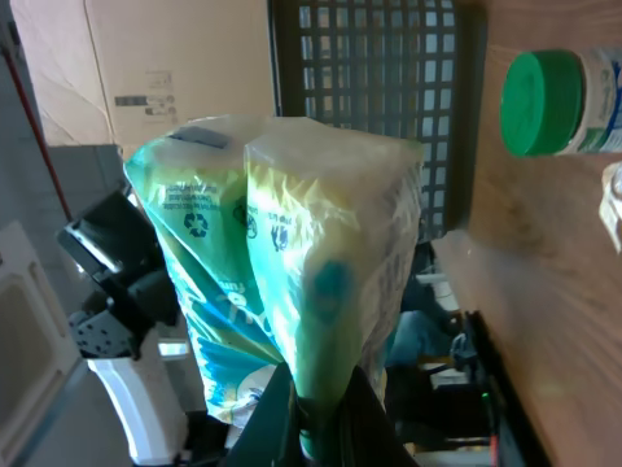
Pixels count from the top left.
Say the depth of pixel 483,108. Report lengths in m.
0.559 m
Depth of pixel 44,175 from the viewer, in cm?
278.4 cm
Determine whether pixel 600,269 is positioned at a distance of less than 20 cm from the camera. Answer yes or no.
No
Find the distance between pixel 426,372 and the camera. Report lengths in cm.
54.7 cm
